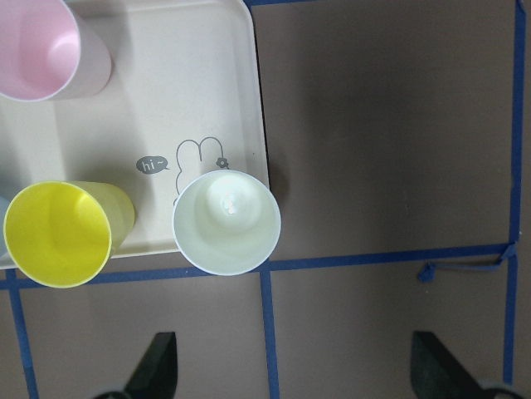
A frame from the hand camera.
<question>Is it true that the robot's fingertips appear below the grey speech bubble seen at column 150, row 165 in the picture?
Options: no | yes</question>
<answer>yes</answer>
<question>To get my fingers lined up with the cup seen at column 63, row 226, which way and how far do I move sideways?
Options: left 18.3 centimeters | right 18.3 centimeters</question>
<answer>left 18.3 centimeters</answer>
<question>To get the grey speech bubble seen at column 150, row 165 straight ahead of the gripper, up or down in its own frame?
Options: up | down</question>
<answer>up</answer>
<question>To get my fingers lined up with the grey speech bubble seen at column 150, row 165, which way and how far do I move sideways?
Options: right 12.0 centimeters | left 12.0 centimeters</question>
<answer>left 12.0 centimeters</answer>
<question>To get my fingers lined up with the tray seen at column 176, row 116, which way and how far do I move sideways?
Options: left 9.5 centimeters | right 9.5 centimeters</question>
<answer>left 9.5 centimeters</answer>
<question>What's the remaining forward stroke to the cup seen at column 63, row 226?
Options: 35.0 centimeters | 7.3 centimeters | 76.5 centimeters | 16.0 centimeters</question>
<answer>16.0 centimeters</answer>
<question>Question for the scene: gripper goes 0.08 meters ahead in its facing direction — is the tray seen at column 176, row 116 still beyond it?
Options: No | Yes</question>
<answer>Yes</answer>
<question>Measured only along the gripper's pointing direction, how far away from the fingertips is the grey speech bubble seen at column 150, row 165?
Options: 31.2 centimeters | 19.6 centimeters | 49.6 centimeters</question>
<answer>19.6 centimeters</answer>
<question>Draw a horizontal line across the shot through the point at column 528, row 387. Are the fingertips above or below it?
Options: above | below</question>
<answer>above</answer>
